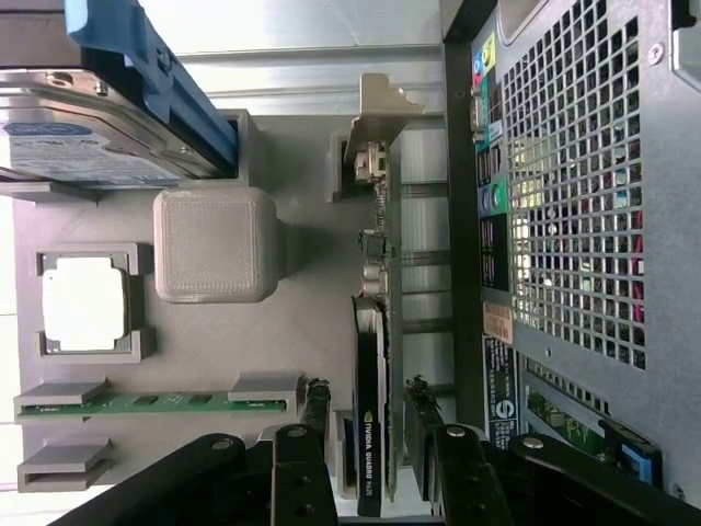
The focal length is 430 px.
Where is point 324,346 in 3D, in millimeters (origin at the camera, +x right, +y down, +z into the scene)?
(-14, 45, 249)

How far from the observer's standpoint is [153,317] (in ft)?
0.801

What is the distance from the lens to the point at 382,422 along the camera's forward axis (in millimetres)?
173

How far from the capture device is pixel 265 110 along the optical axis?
0.249 m

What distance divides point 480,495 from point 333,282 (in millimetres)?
175

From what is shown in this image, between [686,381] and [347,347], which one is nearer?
[686,381]

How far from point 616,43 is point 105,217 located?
9.69 inches

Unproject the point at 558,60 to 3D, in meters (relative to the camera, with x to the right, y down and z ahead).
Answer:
(0.073, -0.072, 0.149)

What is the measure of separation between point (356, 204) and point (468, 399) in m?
0.126

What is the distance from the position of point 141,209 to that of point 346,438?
16.7 cm

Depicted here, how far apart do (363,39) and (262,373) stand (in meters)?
0.201

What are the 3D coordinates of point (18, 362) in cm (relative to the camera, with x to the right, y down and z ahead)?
(-19.3, 5.5, 24.8)

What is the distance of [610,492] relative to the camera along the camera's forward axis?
0.082m

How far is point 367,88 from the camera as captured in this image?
0.406 ft

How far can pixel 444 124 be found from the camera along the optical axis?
25.0 cm

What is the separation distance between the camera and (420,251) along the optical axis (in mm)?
253

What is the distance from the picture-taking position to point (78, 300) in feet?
0.742

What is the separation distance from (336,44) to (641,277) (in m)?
0.207

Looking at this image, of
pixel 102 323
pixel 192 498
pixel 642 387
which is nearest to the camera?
pixel 192 498

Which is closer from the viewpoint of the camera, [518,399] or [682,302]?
[682,302]

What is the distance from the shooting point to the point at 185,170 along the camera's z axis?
190 mm

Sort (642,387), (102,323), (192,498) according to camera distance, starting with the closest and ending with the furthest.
(192,498) → (642,387) → (102,323)
